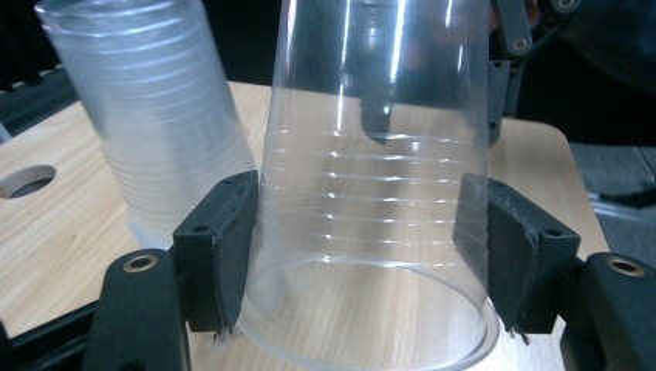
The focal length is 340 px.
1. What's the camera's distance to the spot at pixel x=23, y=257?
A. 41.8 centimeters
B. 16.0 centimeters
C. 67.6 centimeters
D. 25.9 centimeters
D
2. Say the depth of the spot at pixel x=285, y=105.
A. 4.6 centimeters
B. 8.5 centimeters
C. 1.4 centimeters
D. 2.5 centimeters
B
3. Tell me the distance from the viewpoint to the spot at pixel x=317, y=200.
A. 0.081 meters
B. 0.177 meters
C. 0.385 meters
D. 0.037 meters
A
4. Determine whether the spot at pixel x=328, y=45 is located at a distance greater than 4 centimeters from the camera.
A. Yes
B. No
A
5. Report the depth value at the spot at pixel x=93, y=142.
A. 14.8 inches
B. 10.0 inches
A
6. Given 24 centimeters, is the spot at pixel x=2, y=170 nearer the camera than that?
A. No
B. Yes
A
